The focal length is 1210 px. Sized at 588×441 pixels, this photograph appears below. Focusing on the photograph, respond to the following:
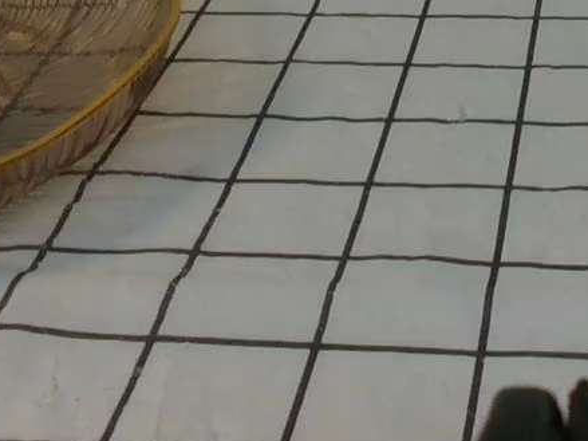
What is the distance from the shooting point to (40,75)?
50.4 cm

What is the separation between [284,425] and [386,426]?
0.028 m

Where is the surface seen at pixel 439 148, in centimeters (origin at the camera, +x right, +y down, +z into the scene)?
(5.0, -2.5, 42.2)

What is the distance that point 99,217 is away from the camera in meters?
0.424

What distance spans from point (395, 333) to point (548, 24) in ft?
0.595

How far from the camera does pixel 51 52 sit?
517mm

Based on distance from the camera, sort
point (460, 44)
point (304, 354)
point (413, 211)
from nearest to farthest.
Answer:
1. point (304, 354)
2. point (413, 211)
3. point (460, 44)

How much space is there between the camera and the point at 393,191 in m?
0.407

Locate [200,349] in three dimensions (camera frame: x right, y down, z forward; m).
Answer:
(-0.026, 0.037, 0.364)

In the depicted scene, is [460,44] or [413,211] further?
[460,44]

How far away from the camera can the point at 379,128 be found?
43.8cm

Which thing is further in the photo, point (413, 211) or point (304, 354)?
point (413, 211)

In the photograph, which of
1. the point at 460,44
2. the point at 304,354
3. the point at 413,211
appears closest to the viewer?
the point at 304,354

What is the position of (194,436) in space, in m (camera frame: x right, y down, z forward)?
(-0.025, 0.057, 0.337)

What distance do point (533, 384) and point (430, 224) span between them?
7.8 cm

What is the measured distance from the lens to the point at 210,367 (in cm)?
35.7

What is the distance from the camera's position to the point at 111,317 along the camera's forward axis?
1.253 ft

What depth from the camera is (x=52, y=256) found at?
410mm

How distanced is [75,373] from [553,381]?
0.445 feet

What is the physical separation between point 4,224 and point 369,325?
0.452 feet

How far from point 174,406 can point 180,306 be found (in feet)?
0.136

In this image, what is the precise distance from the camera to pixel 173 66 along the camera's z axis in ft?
1.635
